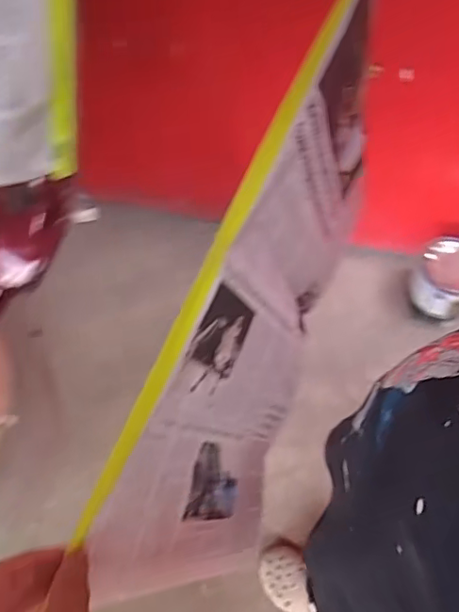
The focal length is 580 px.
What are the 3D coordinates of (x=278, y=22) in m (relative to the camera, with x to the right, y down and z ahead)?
(0.102, -0.595, 1.175)

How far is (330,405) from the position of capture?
1418 mm

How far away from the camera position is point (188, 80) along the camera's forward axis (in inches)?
48.61

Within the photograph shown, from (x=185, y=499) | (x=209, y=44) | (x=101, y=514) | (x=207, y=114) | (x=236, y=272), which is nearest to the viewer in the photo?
(x=101, y=514)

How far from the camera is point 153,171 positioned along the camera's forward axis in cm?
151.0

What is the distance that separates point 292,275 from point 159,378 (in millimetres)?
228

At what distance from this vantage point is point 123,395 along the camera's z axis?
4.830 ft

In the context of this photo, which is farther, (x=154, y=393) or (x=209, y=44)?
(x=209, y=44)

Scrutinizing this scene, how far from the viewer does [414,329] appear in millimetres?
1469

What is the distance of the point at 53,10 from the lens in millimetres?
410

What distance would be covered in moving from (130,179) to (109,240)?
8.19 inches

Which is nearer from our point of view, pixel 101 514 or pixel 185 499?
pixel 101 514

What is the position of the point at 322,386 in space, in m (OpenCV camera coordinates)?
(0.233, 0.200, 1.435)

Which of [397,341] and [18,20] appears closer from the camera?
[18,20]

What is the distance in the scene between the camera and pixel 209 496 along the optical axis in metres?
0.529

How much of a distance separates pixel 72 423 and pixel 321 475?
60.7cm

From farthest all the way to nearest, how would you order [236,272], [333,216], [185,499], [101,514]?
[333,216], [185,499], [236,272], [101,514]

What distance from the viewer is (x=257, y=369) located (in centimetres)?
53.2

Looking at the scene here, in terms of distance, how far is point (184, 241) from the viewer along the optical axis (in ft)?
5.627

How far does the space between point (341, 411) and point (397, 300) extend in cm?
34.9

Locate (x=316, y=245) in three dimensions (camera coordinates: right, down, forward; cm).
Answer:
(9.0, -6.3, 59.2)

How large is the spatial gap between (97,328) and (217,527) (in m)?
1.173

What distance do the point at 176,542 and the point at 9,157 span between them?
371mm
